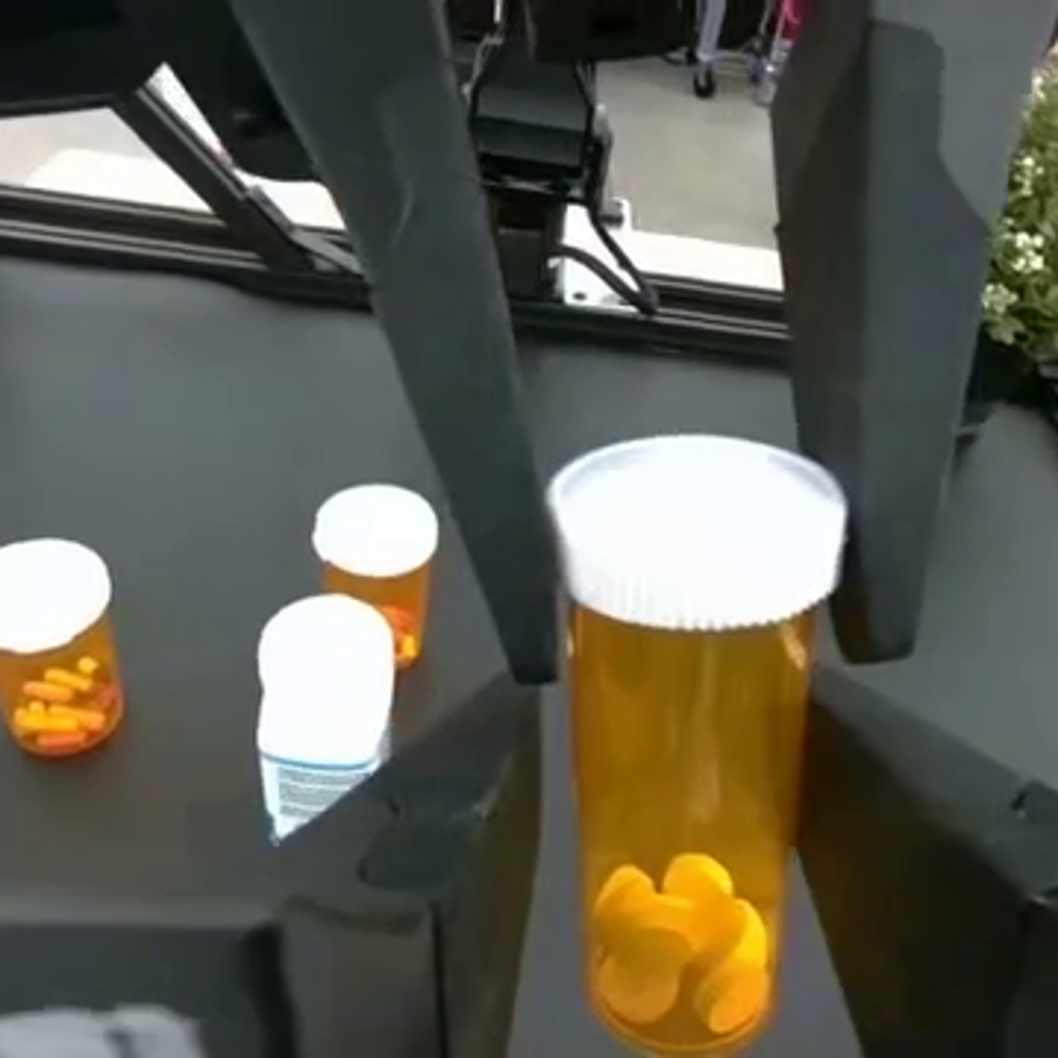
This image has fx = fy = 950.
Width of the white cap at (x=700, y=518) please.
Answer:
2.4 centimetres
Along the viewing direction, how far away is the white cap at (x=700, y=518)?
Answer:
8.2 centimetres
